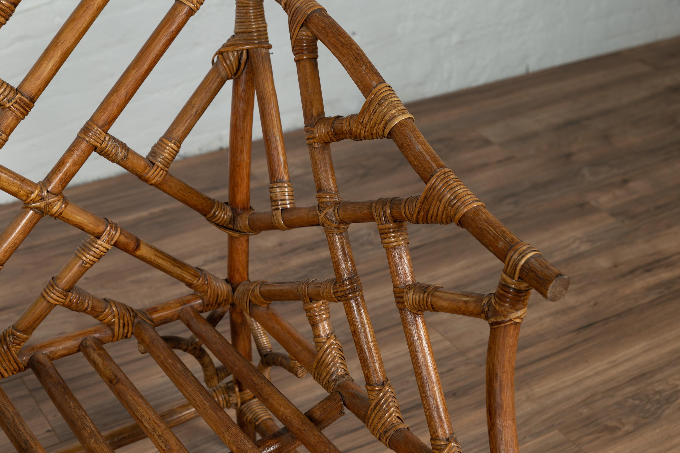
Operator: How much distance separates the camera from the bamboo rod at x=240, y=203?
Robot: 125.2 centimetres.
